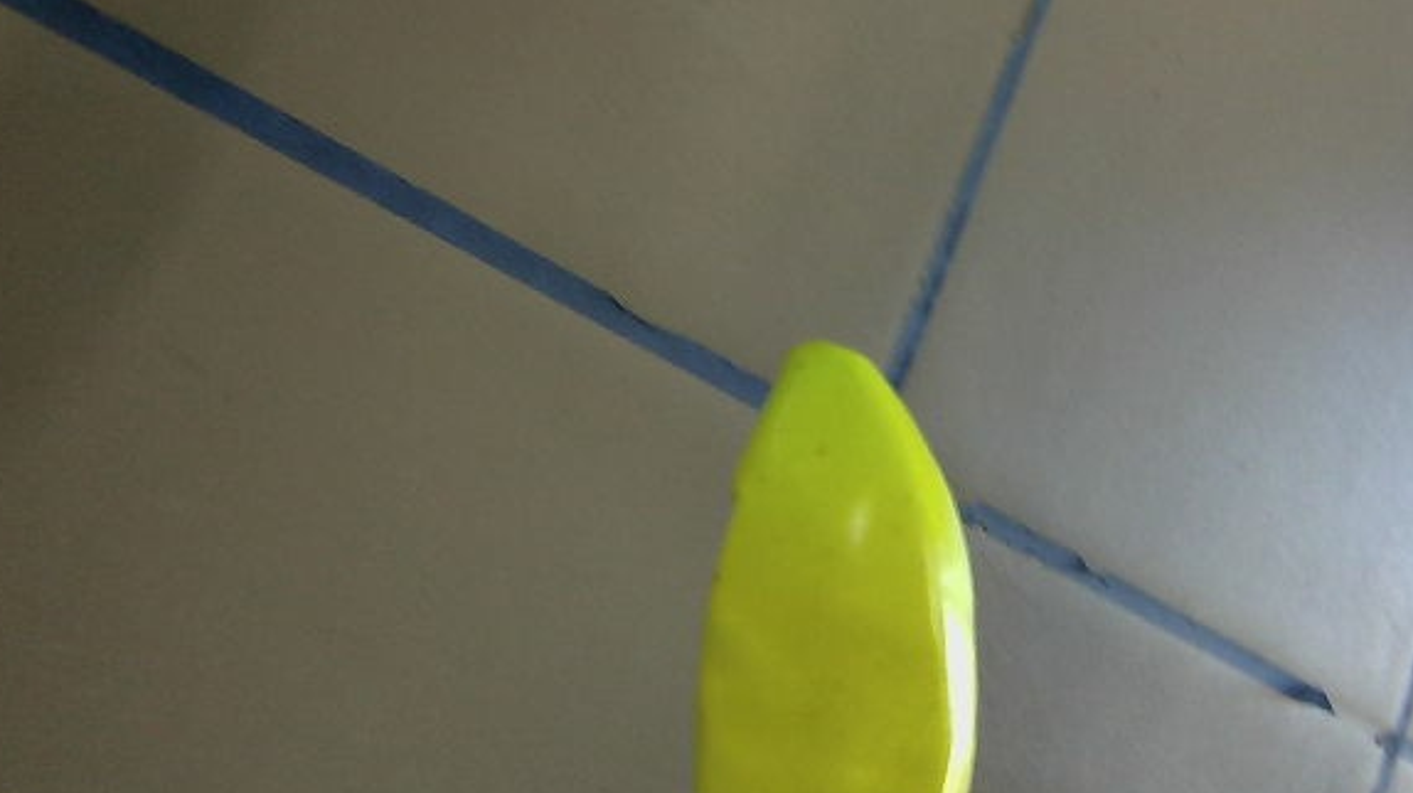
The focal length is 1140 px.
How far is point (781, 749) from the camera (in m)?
0.13
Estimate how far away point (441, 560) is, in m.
0.33
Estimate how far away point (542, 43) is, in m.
0.34
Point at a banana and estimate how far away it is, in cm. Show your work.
Location: (835, 710)
Edge pixels: (707, 621), (971, 621)
Apparent size = 971 - 707 = 264 px
True size: about 3.2 cm
Distance = focal length * true size / apparent size = 1140 * 3.2 / 264 = 13.8 cm
